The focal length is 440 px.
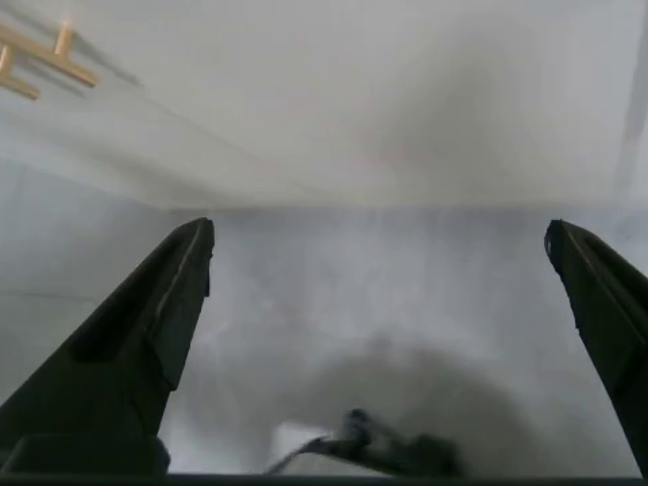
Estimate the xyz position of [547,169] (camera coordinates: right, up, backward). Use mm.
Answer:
(241, 80, -460)

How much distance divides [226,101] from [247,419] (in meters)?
0.70

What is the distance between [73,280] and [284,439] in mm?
489

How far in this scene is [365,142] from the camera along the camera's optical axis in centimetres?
46.5

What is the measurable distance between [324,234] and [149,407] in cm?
80.0

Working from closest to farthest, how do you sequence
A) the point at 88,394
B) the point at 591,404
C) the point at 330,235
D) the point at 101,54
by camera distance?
the point at 88,394, the point at 101,54, the point at 591,404, the point at 330,235

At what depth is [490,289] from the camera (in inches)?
27.53

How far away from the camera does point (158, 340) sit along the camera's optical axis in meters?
0.10

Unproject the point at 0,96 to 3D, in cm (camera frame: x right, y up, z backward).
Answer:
(-34.5, 15.7, -49.0)

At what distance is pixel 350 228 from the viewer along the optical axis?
0.86m

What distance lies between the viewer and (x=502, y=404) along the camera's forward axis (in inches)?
26.01

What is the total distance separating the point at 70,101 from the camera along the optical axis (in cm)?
47.4

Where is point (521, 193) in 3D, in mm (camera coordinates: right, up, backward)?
(252, 63, -545)

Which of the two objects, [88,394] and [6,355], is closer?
[88,394]

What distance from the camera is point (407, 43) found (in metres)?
0.30

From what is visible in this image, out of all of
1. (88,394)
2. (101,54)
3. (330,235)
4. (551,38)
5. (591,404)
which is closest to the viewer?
(88,394)

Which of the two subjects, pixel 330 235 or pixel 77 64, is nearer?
pixel 77 64

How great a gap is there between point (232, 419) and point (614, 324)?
3.091 feet

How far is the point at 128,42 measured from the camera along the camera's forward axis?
0.35 meters

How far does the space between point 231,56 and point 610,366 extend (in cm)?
33.2

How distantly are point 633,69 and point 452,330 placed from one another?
507 millimetres

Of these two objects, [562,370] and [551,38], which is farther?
[562,370]

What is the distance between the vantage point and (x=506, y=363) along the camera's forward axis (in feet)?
2.18
